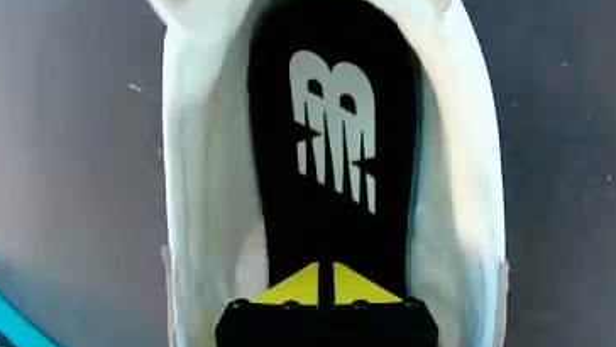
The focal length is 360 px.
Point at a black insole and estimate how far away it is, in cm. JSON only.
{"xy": [332, 70], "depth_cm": 11.8}
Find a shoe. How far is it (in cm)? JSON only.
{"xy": [332, 129], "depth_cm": 12.1}
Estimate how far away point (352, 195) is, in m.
0.125
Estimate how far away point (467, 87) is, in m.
0.069
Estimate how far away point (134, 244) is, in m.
0.200
